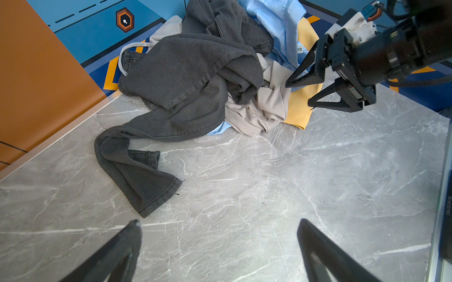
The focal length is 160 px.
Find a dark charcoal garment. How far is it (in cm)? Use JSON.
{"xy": [181, 77], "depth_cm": 36.7}
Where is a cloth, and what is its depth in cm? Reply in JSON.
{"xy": [256, 116], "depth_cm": 35.0}
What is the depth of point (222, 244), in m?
0.280
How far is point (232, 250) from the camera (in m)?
0.277
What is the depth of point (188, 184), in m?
0.321
